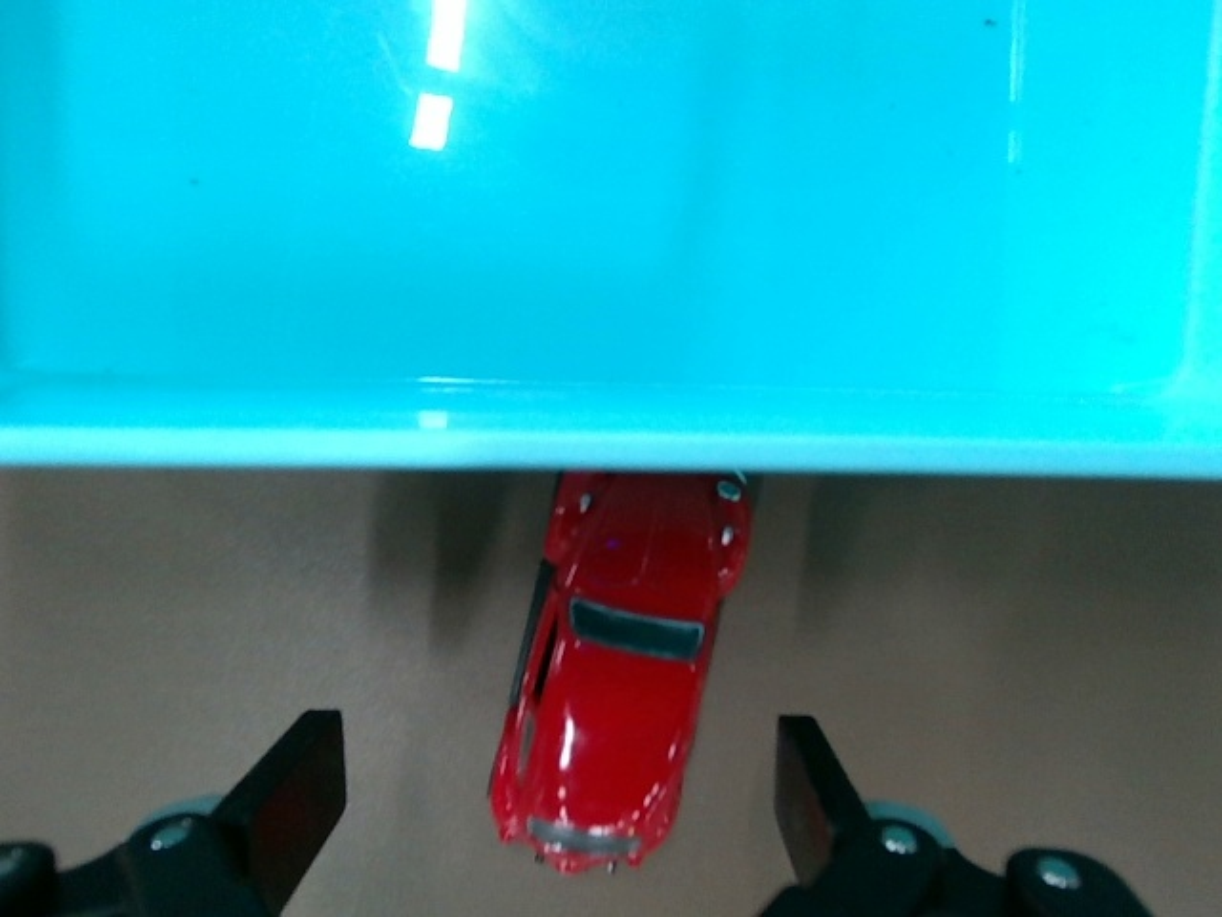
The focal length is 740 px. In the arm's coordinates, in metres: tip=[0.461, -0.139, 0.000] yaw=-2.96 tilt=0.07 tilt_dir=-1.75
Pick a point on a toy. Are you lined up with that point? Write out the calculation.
Toy: at (615, 688)
Spot straight below the gripper: (567, 730)
Error right in the image ≈ 0.010 m
Error up in the image ≈ 0.016 m
Image right, in the arm's axes = (cos(yaw), sin(yaw)) = (cos(-2.96), sin(-2.96)) = (-0.984, -0.181)
Image up, in the arm's axes = (-sin(yaw), cos(yaw)) = (0.181, -0.984)
Move = error right × image right + error up × image up = 0.010 × (-0.984, -0.181) + 0.016 × (0.181, -0.984) = (-0.007, -0.018) m
New position = tip + move = (0.461, -0.139) + (-0.007, -0.018) = (0.454, -0.157) m
Length of the move = √((-0.007)² + (-0.018)²) = 0.019 m
Lined up (within 0.02 m)? 0.019 < 0.02, so yes
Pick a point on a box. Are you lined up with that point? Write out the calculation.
Box: at (611, 230)
Spot straight below the gripper: (567, 730)
Error right in the image ≈ 0.012 m
Error up in the image ≈ 0.113 m
Image right, in the arm's axes = (cos(yaw), sin(yaw)) = (cos(-2.96), sin(-2.96)) = (-0.984, -0.181)
Image up, in the arm's axes = (-sin(yaw), cos(yaw)) = (0.181, -0.984)
Move = error right × image right + error up × image up = 0.012 × (-0.984, -0.181) + 0.113 × (0.181, -0.984) = (0.009, -0.113) m
New position = tip + move = (0.461, -0.139) + (0.009, -0.113) = (0.470, -0.252) m
Length of the move = √(0.009² + (-0.113)²) = 0.113 m
Lined up (within 0.02 m)? 0.113 ≥ 0.02, so no
